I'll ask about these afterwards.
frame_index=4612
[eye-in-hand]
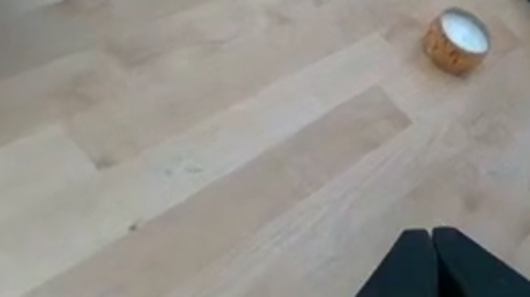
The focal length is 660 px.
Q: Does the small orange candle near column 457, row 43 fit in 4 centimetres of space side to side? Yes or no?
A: No
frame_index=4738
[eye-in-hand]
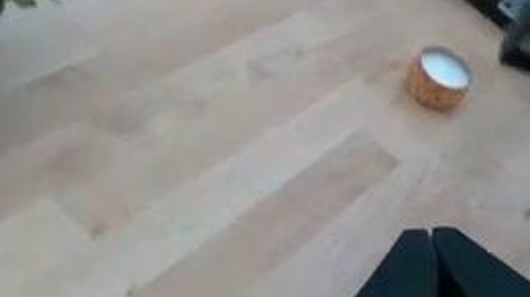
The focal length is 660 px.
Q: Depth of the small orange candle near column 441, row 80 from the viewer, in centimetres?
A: 64.3 centimetres
